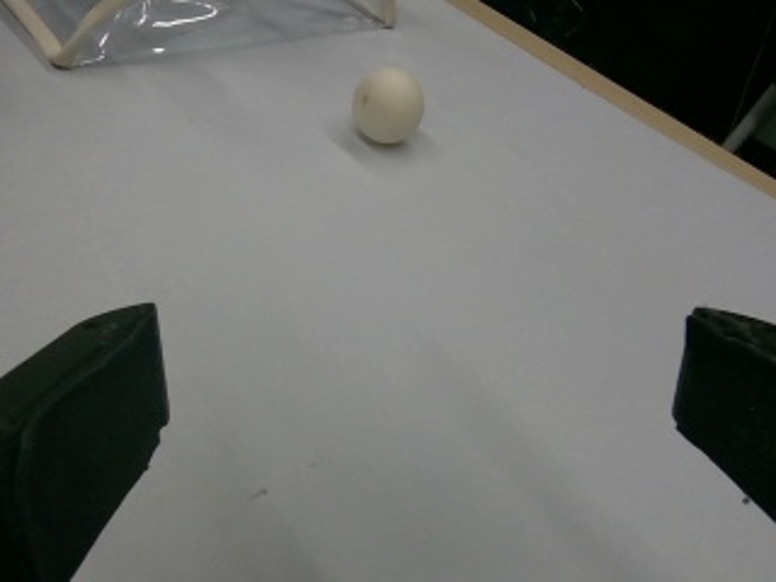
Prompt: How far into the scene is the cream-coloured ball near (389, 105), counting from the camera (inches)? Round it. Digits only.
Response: 11

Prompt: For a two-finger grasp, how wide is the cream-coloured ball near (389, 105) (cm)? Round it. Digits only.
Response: 4

